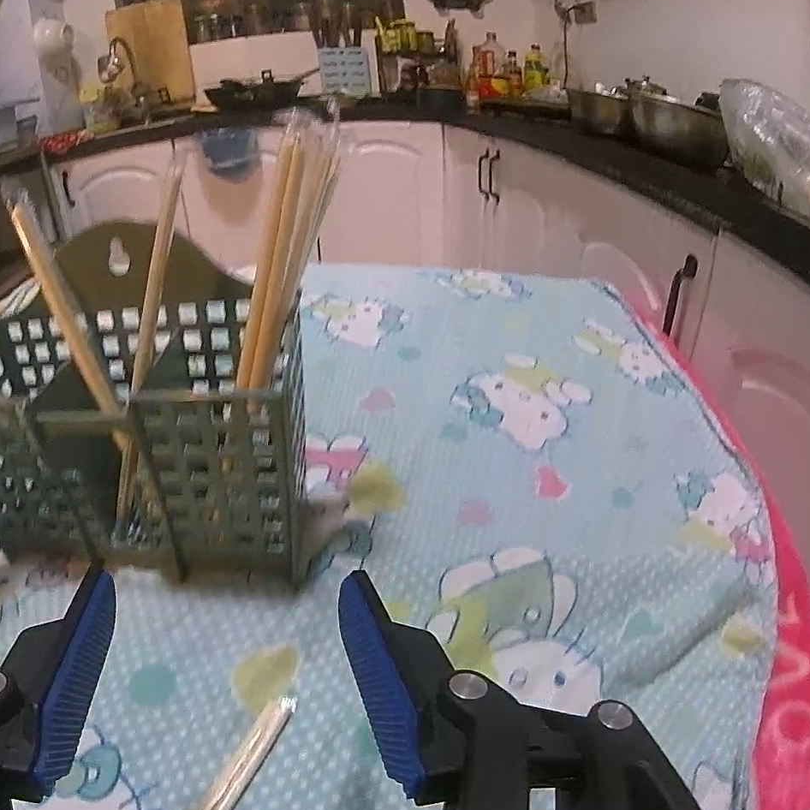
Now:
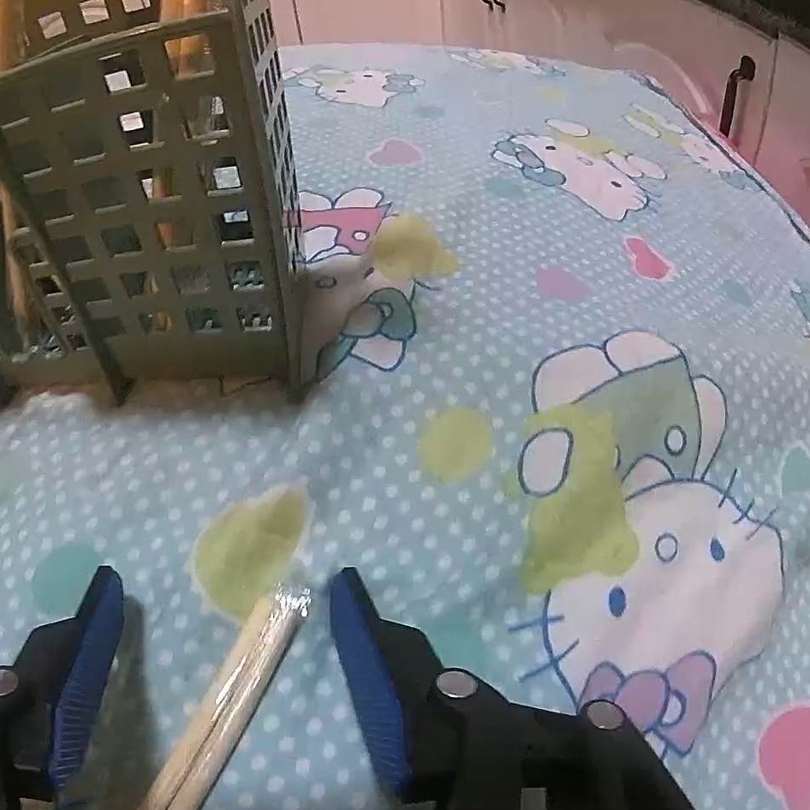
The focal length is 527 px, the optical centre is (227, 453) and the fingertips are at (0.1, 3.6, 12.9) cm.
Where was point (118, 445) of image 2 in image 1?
[183, 609]
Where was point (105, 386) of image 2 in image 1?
[174, 569]
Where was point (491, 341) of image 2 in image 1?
[417, 557]
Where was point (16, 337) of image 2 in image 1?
[115, 528]
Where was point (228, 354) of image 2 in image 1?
[255, 559]
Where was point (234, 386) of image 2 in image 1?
[257, 577]
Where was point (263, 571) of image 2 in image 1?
[272, 687]
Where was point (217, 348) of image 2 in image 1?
[249, 556]
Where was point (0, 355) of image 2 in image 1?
[102, 538]
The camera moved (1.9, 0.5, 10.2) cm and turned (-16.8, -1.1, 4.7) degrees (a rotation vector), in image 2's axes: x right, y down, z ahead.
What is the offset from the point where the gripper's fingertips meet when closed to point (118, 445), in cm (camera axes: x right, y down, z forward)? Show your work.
Match in image 1: (183, 609)
Lens distortion: small
Without the rotation = (183, 609) rotated by (16.8, 1.1, -4.7) degrees = (201, 453)
Disparity in x = 201 - 118 = 83 px
Pixels from centre = 201 - 227 = -26 px
Depth = (focal length * move right - pixels from centre * move ahead) / disparity = (527 * 1.9 - (-26) * 10.2) / 83 = (1001.3 - (-265.2)) / 83 = 1266.5 / 83 = 15.3 cm
Right of the camera = (x - centre x) * depth / focal length = (118 - 227) * 15.3 / 527 = -3.2 cm
Down from the camera = (y - centre y) * depth / focal length = (445 - 453) * 15.3 / 527 = -0.2 cm
From the fingertips = (right, down, depth) - fingertips = (-3.2, -0.2, 15.3) - (0.1, 3.6, 12.9) = (-3.3, -3.8, 2.4) cm
Between the fingers? no
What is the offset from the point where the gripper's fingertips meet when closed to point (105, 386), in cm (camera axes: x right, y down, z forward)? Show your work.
Match in image 1: (174, 569)
Lens distortion: small
Without the rotation = (174, 569) rotated by (16.8, 1.1, -4.7) degrees = (188, 416)
Disparity in x = 188 - 105 = 83 px
Pixels from centre = 188 - 227 = -39 px
Depth = (focal length * move right - pixels from centre * move ahead) / disparity = (527 * 1.9 - (-39) * 10.2) / 83 = (1001.3 - (-397.8)) / 83 = 1399.1 / 83 = 16.9 cm
Right of the camera = (x - centre x) * depth / focal length = (105 - 227) * 16.9 / 527 = -3.9 cm
Down from the camera = (y - centre y) * depth / focal length = (386 - 453) * 16.9 / 527 = -2.1 cm
From the fingertips = (right, down, depth) - fingertips = (-3.9, -2.1, 16.9) - (0.1, 3.6, 12.9) = (-4.0, -5.7, 4.0) cm
Between the fingers? no
